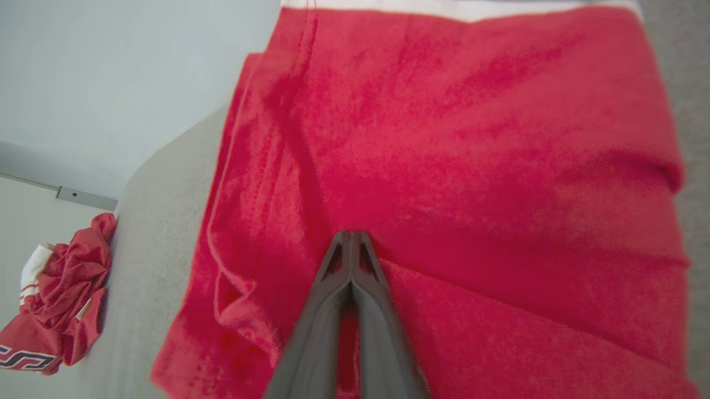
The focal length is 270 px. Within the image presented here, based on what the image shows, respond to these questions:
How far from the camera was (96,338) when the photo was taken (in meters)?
0.32

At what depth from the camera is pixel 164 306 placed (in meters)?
0.23

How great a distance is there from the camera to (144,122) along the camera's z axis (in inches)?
29.30

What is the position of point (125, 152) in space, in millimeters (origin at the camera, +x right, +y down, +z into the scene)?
(-780, -166, 910)

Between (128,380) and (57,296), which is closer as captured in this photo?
(128,380)

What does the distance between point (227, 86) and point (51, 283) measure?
0.48m

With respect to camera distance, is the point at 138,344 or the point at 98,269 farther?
the point at 98,269

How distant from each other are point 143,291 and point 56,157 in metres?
1.11

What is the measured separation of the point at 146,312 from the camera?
249 mm

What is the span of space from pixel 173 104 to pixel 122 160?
19.36 inches

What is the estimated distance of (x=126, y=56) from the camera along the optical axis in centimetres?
52.9

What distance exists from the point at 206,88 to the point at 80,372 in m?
0.56

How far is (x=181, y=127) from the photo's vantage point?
0.77m

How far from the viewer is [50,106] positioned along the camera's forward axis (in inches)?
26.20

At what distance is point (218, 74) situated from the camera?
0.58 meters

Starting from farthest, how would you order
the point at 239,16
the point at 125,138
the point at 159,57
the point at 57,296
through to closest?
the point at 125,138, the point at 159,57, the point at 239,16, the point at 57,296

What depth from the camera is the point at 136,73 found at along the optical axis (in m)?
0.57

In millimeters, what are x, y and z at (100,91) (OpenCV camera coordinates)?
(-606, -262, 624)

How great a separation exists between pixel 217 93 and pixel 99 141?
528 millimetres

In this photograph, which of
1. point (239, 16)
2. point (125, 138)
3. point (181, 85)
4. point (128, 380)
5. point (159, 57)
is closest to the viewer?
point (128, 380)

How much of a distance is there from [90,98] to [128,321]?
2.226 ft

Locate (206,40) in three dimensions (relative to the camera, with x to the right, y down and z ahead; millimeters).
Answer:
(-278, -303, 502)
